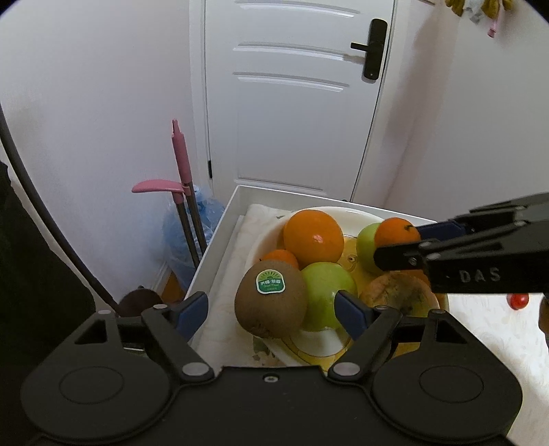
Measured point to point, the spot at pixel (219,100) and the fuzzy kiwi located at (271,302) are 1129 millimeters apart.
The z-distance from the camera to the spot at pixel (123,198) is 723 millimeters.
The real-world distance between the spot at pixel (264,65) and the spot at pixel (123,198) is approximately 763 millimeters.
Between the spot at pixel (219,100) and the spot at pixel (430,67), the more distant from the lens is the spot at pixel (219,100).
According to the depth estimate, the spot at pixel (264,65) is 898 millimeters from the camera.
